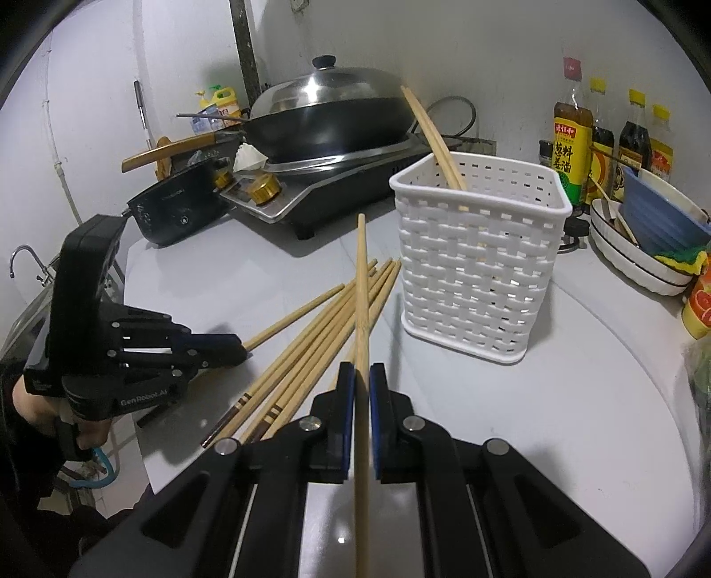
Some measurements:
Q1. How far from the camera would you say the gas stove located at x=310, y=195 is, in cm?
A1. 29 cm

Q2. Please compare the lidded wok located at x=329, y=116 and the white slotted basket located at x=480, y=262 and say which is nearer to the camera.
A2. the white slotted basket

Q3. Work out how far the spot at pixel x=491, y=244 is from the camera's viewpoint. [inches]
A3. 5 in

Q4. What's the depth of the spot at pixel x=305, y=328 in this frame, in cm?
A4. 22 cm

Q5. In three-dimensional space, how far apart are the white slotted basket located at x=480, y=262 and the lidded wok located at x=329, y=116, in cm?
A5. 29 cm

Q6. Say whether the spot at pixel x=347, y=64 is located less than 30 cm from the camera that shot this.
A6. no

